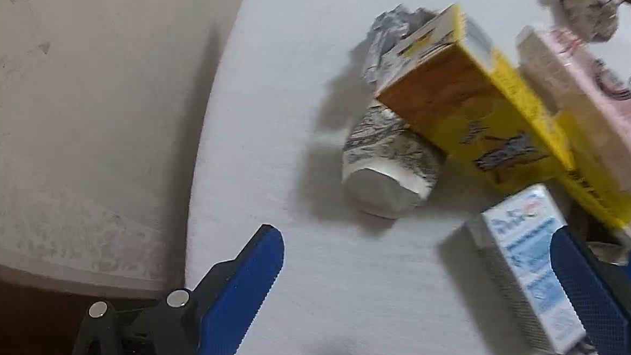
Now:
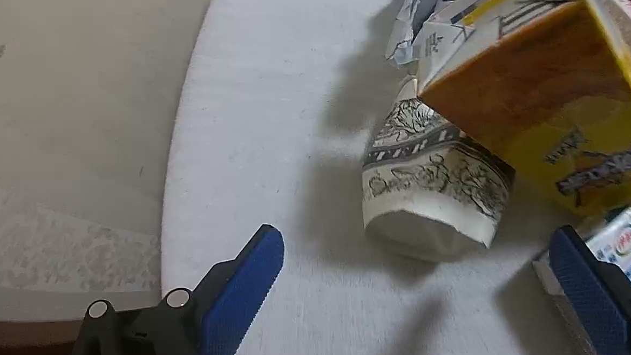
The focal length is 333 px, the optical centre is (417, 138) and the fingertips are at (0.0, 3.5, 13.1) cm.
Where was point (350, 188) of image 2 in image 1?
[334, 167]
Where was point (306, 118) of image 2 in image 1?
[302, 121]
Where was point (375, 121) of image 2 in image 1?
[352, 121]
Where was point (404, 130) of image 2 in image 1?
[372, 127]
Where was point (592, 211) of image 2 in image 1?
[512, 188]
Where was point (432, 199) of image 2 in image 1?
[385, 163]
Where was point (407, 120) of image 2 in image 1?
[375, 120]
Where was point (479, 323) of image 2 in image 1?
[426, 269]
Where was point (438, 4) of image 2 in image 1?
[396, 42]
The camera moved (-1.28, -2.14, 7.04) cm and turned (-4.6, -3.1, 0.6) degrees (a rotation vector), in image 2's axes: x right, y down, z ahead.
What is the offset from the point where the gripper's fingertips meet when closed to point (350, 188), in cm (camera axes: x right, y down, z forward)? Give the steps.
Same point in image 1: (334, 167)
Lens distortion: small
With the camera's turn undone = (334, 167) rotated by (4.6, 3.1, -0.6) degrees = (353, 141)
Disparity in y = 141 - 188 = -47 px
Pixels from centre = 141 - 138 = 3 px
Depth = (focal length * move down - pixels from centre * move ahead) / disparity = (333 * (-2.14) - 3 * 7.04) / (-47) = (-712.62 - 21.12) / (-47) = -733.74 / (-47) = 15.6 cm
Right of the camera = (x - centre x) * depth / focal length = (350 - 417) * 15.6 / 333 = -3.1 cm
Down from the camera = (y - centre y) * depth / focal length = (188 - 138) * 15.6 / 333 = 2.3 cm
From the fingertips = (right, down, depth) - fingertips = (-3.1, 2.3, 15.6) - (0.0, 3.5, 13.1) = (-3.1, -1.2, 2.5) cm
Between the fingers? no
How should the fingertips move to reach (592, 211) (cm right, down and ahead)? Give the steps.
Same point in image 1: (512, 188)
Lens distortion: too large to triangulate
Estimated depth: about 15.3 cm
Right of the camera: about 9.1 cm
Down from the camera: about 3.8 cm
From the fingertips = (right, down, depth) - fingertips = (9.1, 3.8, 15.3) - (0.0, 3.5, 13.1) = (9.1, 0.3, 2.2) cm
Between the fingers? no
